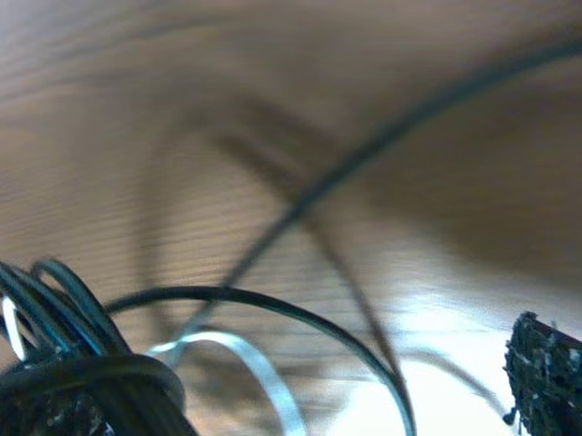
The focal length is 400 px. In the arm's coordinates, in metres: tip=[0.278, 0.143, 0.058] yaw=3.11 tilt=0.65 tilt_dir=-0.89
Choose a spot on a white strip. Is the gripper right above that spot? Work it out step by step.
White strip: at (291, 420)
Going straight down, the gripper lands at: (372, 319)
Offset right in the image ≈ -0.037 m
Offset up in the image ≈ -0.046 m
Image right, in the arm's axes = (cos(yaw), sin(yaw)) = (cos(3.11), sin(3.11)) = (-1.000, 0.032)
Image up, in the arm's axes = (-sin(yaw), cos(yaw)) = (-0.032, -1.000)
Move = offset right × image right + offset up × image up = -0.037 × (-1.000, 0.032) + (-0.046) × (-0.032, -1.000) = (0.038, 0.045) m
Goal = tip + move = (0.278, 0.143) + (0.038, 0.045) = (0.316, 0.188) m
Distance to move = √(0.038² + 0.045²) = 0.059 m
Lined up (within 0.02 m)? 0.059 ≥ 0.02, so no
